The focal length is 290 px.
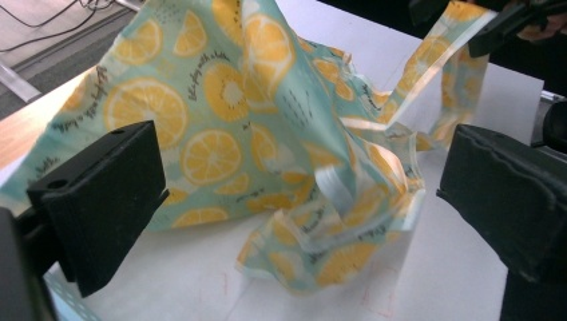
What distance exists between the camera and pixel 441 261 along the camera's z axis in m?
0.285

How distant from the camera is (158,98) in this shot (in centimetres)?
21.8

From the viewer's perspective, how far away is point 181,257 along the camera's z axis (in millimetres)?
275

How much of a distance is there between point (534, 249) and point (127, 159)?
0.315ft

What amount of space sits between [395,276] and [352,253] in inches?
2.55

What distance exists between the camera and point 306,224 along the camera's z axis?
0.239m

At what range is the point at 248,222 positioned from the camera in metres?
0.299

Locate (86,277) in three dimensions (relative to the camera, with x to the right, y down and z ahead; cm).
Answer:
(-4.4, 2.6, 6.3)

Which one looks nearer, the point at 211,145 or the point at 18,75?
the point at 211,145

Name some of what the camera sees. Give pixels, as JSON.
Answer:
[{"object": "cloth", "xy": [254, 134]}]

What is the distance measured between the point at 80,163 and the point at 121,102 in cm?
16.5

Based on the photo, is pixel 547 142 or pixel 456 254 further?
pixel 547 142

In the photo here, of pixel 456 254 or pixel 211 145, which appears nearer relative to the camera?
pixel 211 145

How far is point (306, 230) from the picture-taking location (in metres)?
0.239

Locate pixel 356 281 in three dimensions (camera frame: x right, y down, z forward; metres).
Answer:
(0.068, 0.113, 0.272)

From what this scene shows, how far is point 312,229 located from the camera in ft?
0.778

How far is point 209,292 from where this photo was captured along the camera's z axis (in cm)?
26.0

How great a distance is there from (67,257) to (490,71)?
1.890 ft
